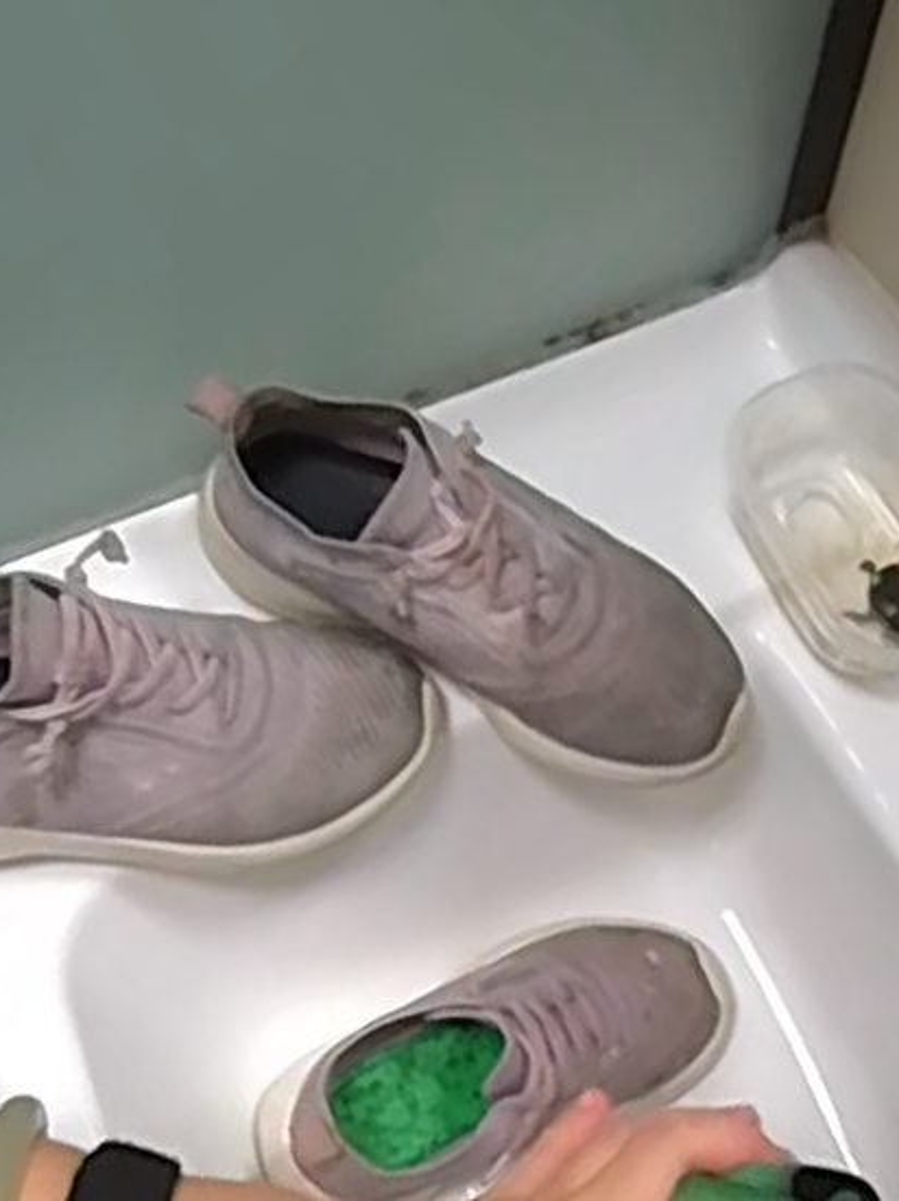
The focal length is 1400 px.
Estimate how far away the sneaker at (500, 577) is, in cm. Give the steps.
Edges: (187, 405), (746, 708)
True span parallel to the image plane ≈ 24.1 cm
Span in the image = √((746 − 187)² + (708 − 405)²) = 636 px
Distance = focal length × true span / span in the image = 1400 × 24.1 / 636 = 53.1 cm
